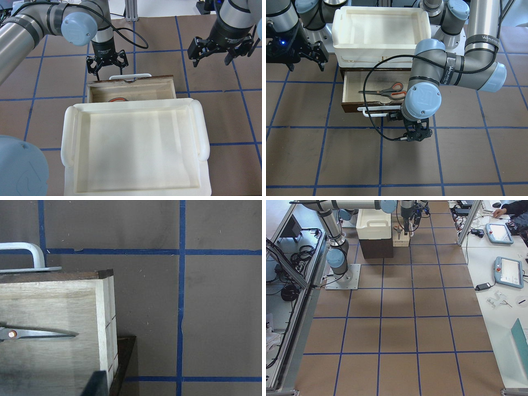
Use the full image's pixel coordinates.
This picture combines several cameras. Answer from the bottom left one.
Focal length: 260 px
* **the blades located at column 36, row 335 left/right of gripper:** left
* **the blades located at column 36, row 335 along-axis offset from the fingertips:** 0.18 metres
